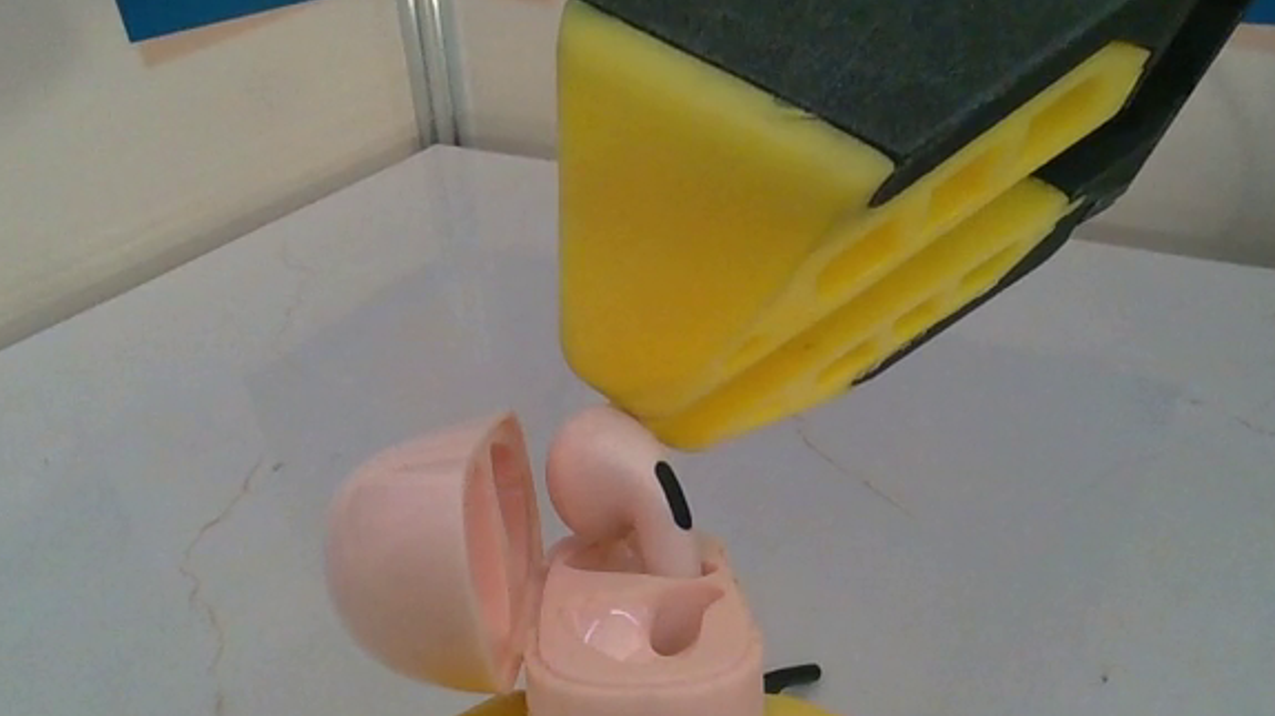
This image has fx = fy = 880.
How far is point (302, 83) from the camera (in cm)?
67.0
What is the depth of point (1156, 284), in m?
0.513
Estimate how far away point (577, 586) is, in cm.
8.3
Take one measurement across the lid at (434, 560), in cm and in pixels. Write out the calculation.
True size ≈ 2.2 cm
Endpoints: (420, 439), (450, 686)
Size in the image = sqrt((450 - 420)^2 + (686 - 439)^2) = 249 px
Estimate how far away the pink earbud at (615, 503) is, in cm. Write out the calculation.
True size ≈ 1.3 cm
Endpoints: (566, 523), (677, 479)
Size in the image = sqrt((677 - 566)^2 + (523 - 479)^2) = 119 px
Distance = focal length * true size / size in the image = 880 * 1.3 / 119 = 9.6 cm
